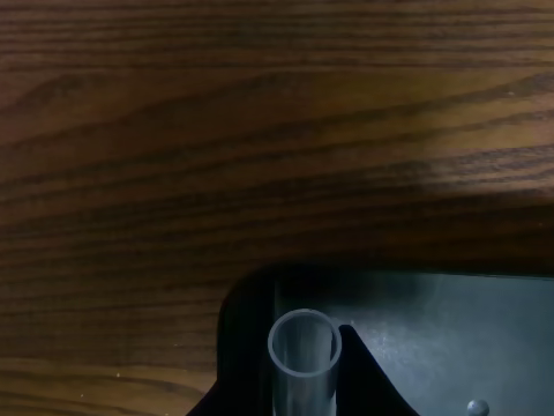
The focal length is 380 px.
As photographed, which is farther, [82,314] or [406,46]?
[82,314]

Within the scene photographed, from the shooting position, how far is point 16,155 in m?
0.164

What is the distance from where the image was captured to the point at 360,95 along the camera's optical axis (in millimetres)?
142

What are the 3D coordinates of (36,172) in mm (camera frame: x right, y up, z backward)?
(-100, 15, -163)

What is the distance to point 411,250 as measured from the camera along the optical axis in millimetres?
142

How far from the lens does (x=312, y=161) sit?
146mm

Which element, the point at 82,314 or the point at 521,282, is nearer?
the point at 521,282

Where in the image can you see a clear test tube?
(305, 346)

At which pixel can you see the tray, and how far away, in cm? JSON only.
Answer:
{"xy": [519, 335], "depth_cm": 13.7}

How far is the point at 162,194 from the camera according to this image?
0.511ft

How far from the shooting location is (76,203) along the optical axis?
161 mm

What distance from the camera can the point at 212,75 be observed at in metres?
0.150

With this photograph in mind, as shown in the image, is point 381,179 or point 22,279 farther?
point 22,279

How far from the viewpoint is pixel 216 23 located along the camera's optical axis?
0.148 metres

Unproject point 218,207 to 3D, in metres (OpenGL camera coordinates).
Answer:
(-0.023, 0.000, -0.153)

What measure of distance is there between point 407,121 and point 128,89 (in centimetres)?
11.2

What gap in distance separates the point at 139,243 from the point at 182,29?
8.8 cm

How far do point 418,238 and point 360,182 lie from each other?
0.031 m

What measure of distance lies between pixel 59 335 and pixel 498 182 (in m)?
0.191
